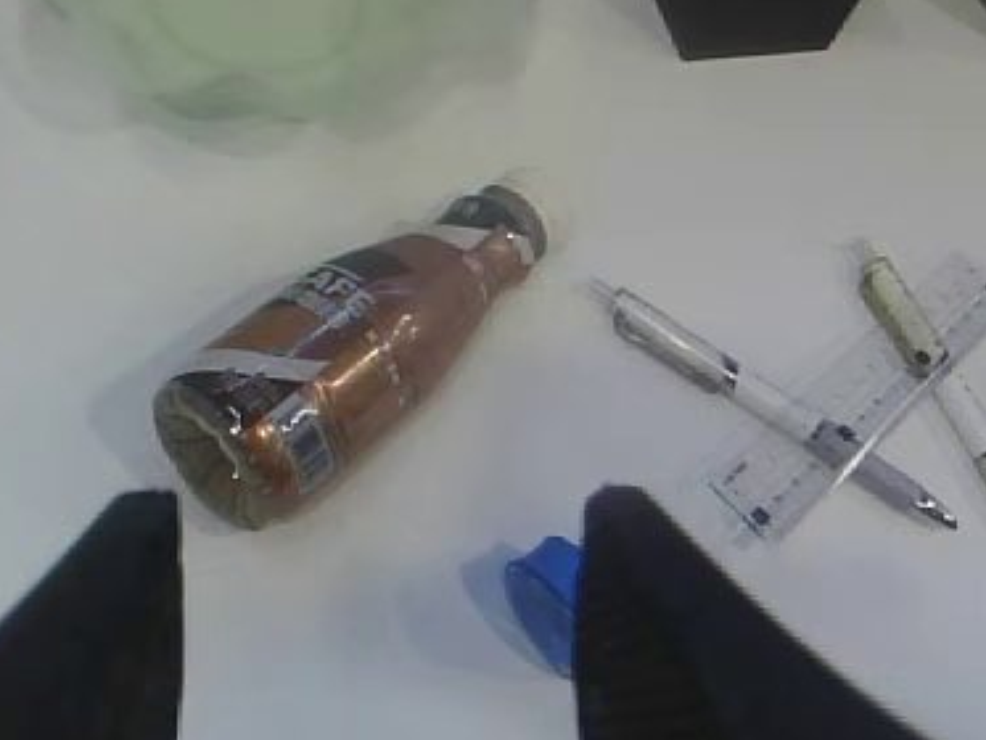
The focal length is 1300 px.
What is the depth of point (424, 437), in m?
0.446
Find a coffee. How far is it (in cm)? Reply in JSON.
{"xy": [352, 347], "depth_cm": 39.6}
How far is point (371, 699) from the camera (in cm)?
39.5
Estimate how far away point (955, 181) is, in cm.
54.8
